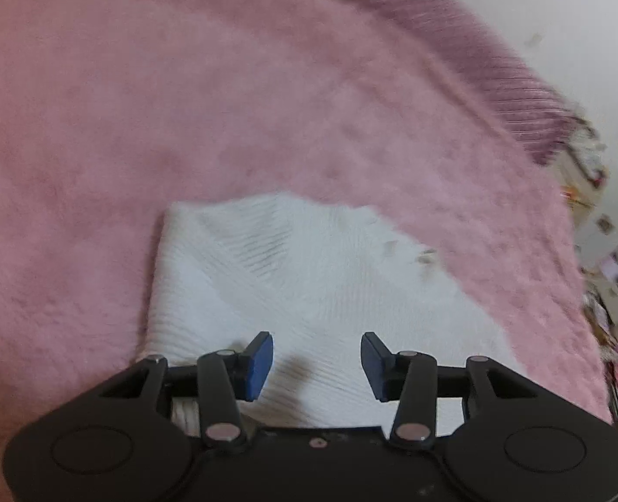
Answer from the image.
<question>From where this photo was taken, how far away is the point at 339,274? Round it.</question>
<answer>23 cm</answer>
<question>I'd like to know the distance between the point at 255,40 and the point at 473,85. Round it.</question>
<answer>100 cm</answer>
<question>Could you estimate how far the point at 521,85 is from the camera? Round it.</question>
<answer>107 cm</answer>
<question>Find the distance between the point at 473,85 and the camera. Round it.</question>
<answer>110 cm</answer>
